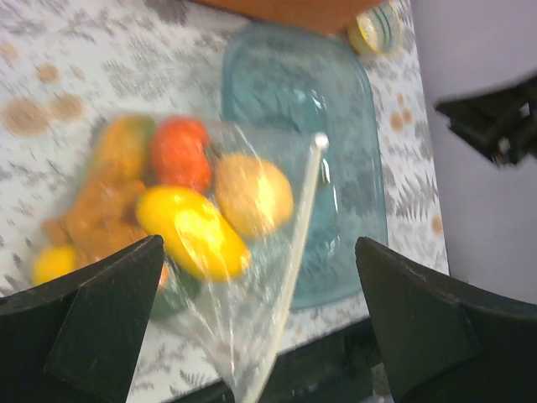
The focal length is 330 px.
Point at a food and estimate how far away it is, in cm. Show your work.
Pixel: (252, 189)
Edge pixels: (222, 158), (280, 226)
Size in the image = √((280 − 222)² + (226 − 158)²) = 89 px
True size ≈ 8.6 cm
Depth = focal length × true size / size in the image = 330 × 8.6 / 89 = 31.9 cm
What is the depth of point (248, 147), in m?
0.332
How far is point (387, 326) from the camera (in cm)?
11.4
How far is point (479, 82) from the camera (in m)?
0.666
